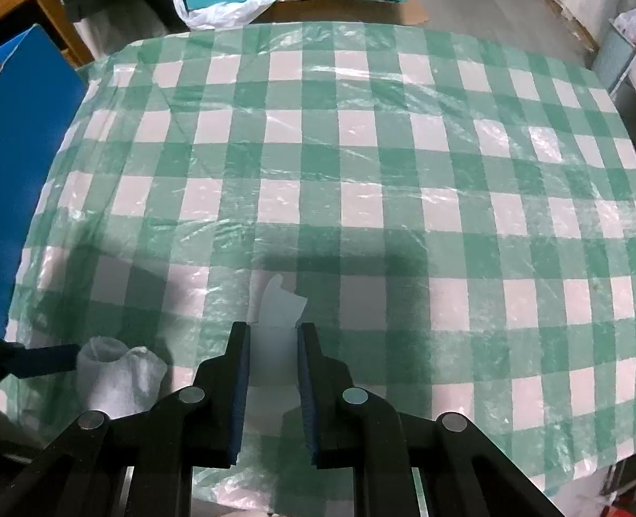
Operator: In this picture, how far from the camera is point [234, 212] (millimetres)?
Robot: 227 millimetres
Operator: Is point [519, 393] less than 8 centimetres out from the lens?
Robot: No
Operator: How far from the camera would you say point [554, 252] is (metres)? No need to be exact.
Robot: 0.21 metres
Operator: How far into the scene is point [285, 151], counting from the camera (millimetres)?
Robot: 242 millimetres
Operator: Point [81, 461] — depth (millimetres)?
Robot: 47 millimetres
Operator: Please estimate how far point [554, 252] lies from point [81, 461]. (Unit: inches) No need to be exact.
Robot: 12 inches
